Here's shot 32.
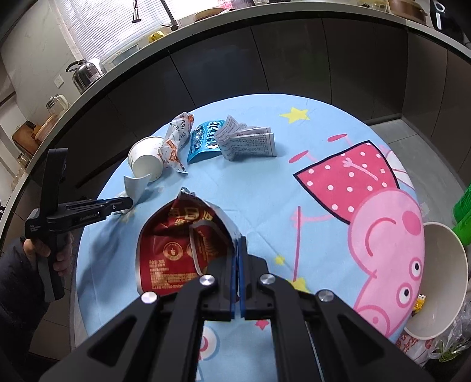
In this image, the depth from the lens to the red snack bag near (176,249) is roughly 12 cm.
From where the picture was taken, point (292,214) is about 18 cm away.
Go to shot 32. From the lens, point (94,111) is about 65 cm away.
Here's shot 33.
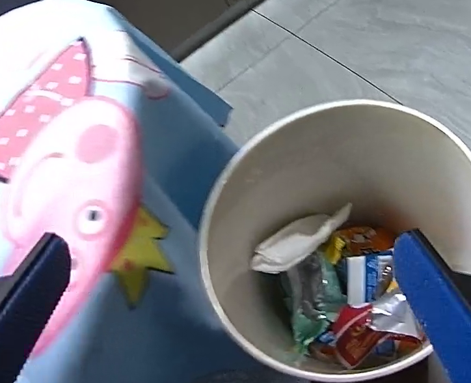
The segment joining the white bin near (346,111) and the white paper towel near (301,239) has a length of 13 cm.
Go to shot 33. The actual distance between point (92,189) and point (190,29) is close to 98 cm.
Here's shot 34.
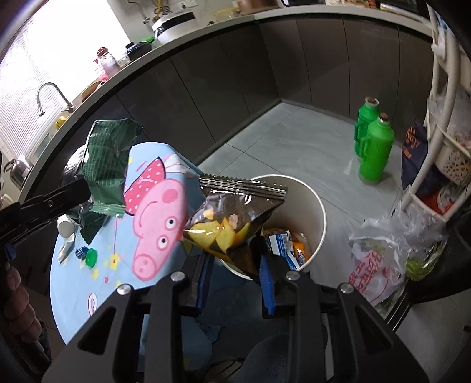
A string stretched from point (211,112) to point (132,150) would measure 76 cm.
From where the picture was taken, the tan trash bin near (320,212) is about 28 cm away.
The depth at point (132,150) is 43 cm.
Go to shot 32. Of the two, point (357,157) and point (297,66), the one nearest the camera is point (357,157).
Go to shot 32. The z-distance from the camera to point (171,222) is 13 cm.
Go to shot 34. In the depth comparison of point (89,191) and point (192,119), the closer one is point (89,191).
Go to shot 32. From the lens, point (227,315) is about 6 cm away.
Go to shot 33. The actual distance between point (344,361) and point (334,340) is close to 2 cm.
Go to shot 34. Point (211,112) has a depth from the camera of 105 cm.
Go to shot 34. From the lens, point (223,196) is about 11 cm away.
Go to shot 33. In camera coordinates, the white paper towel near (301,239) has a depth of 36 cm.
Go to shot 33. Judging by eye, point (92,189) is 20 cm from the camera.
